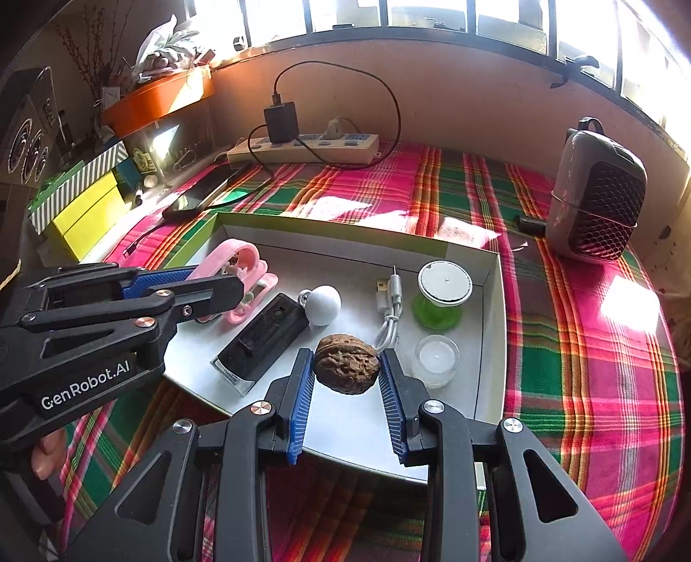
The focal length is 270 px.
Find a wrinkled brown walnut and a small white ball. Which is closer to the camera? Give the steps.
Wrinkled brown walnut: at (346, 365), depth ≈ 10.4 cm
Small white ball: at (322, 305), depth ≈ 16.2 cm
Depths: 10.4 < 16.2
Closer: wrinkled brown walnut
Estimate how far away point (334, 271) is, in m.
0.21
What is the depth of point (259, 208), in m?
0.28
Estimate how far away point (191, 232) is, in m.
0.27
